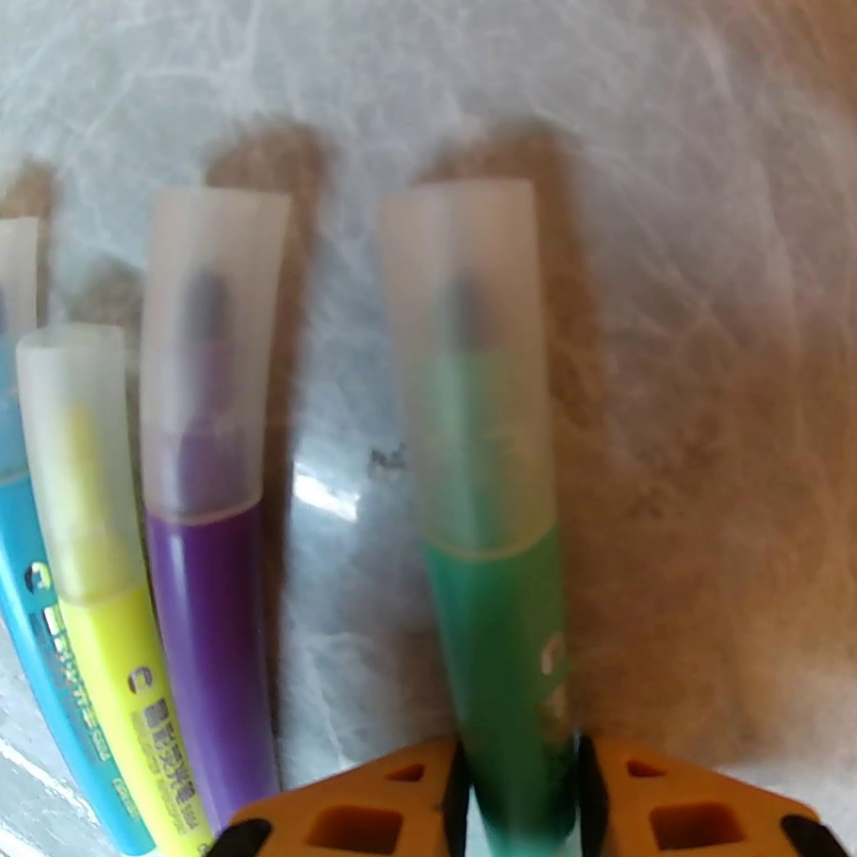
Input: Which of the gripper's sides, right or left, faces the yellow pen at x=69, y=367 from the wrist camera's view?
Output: left
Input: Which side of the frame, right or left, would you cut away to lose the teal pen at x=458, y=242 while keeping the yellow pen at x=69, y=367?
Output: right
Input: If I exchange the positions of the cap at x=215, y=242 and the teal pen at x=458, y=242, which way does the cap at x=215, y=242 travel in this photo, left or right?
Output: right
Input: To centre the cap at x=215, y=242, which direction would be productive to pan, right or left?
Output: left
